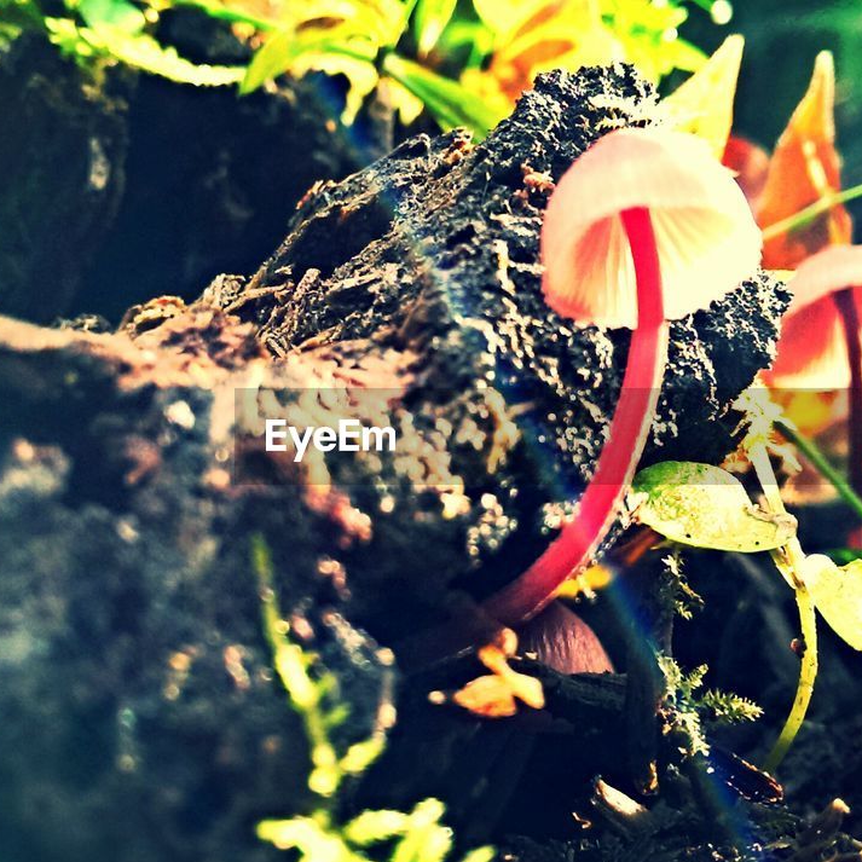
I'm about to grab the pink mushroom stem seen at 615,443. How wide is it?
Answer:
0.3 centimetres
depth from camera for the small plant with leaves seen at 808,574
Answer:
9.7 centimetres
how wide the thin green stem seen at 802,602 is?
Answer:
0.2 centimetres
